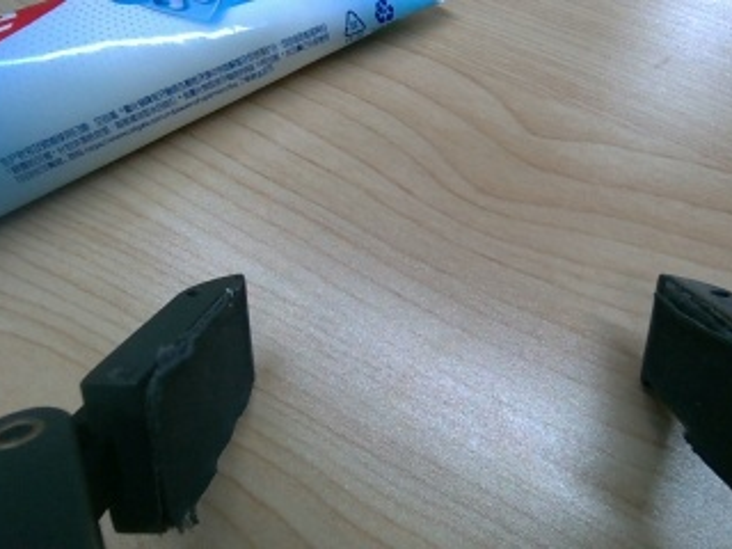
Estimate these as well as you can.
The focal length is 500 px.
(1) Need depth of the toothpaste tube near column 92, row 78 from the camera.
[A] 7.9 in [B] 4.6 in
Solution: [B]
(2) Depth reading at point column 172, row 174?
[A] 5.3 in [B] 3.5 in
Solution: [A]
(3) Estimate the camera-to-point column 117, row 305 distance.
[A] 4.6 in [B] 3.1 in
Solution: [A]
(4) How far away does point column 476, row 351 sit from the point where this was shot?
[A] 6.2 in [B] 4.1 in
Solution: [B]
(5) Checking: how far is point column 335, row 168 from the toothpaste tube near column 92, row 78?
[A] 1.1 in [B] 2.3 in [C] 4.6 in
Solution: [B]
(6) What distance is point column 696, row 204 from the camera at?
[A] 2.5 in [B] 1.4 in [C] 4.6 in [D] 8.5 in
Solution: [C]
